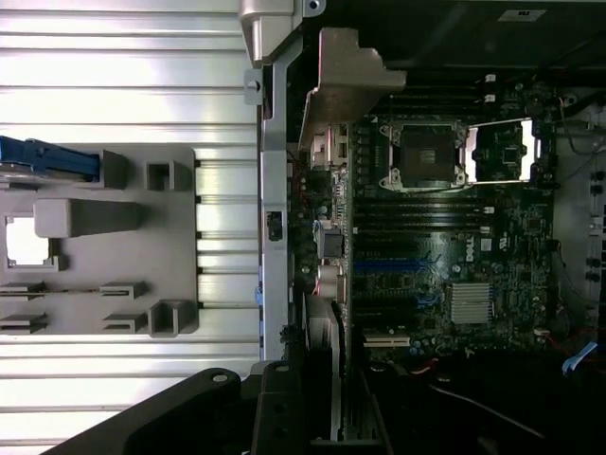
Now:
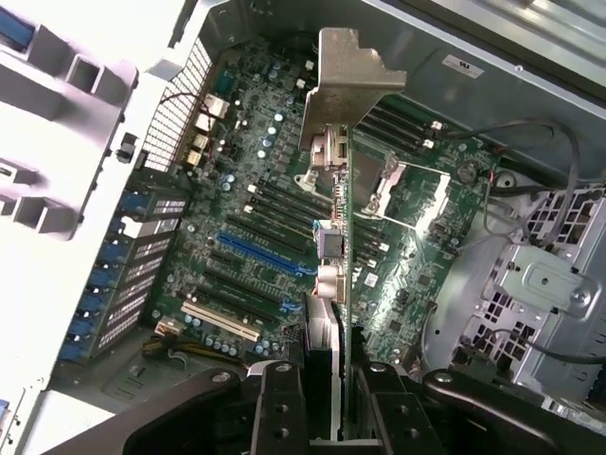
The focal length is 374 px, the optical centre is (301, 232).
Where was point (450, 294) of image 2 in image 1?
[562, 226]
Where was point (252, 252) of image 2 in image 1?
[369, 268]
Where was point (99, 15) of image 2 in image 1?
[138, 116]
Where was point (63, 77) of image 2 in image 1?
[135, 186]
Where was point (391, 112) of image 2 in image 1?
[442, 84]
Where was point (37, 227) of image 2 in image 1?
[174, 330]
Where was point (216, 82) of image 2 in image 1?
hidden
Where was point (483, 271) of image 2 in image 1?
[583, 191]
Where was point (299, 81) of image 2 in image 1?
hidden
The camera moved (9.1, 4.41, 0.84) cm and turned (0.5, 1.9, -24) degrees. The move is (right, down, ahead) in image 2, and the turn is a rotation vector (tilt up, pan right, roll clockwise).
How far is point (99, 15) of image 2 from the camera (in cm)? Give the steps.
Match in image 1: (138, 116)
Lens distortion: small
Corrected for the turn = (138, 116) rotated by (-0.5, -1.9, 24) degrees = (186, 59)
Shift in x = 186 - 99 = 87 px
Pixels from centre = 186 - 301 = -115 px
Depth = (focal length × move right - pixels from centre × move ahead) / shift = (374 × 9.1 - (-115) × 0.84) / 87 = (3403.4 - (-96.6)) / 87 = 3500 / 87 = 40.2 cm
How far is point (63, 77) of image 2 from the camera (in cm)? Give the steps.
Match in image 1: (135, 186)
Lens distortion: small
Corrected for the turn = (135, 186) rotated by (-0.5, -1.9, 24) degrees = (154, 122)
Shift in x = 154 - 63 = 91 px
Pixels from centre = 154 - 301 = -147 px
Depth = (focal length × move right - pixels from centre × move ahead) / shift = (374 × 9.1 - (-147) × 0.84) / 91 = (3403.4 - (-123.48)) / 91 = 3526.88 / 91 = 38.8 cm
